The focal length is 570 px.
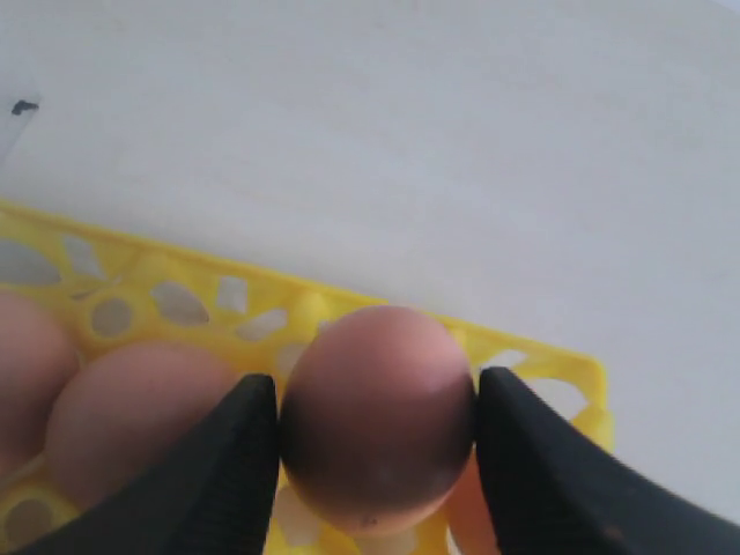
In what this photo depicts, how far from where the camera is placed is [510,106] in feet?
0.843

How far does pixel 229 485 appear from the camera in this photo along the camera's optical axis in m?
0.085

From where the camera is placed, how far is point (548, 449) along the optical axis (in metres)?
0.084

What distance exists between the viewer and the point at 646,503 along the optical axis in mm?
69

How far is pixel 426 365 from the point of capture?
111 mm

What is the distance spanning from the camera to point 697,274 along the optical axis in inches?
9.81

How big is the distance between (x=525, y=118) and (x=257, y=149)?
0.395ft

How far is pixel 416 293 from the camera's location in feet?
0.716

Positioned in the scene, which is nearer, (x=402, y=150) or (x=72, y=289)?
(x=72, y=289)

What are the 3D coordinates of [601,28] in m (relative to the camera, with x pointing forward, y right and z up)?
(0.285, 0.115, 0.112)

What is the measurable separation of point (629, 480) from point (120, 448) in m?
0.091

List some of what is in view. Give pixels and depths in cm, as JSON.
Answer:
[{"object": "held egg", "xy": [376, 405], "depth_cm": 10.7}]

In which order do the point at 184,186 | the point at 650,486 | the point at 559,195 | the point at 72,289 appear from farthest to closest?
the point at 559,195, the point at 184,186, the point at 72,289, the point at 650,486

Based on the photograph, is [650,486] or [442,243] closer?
[650,486]

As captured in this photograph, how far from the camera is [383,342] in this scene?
0.114m

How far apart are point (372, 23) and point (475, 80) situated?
0.053 meters

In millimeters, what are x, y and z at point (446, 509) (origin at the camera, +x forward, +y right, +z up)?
(148, 20, -65)

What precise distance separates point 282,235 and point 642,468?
160 mm
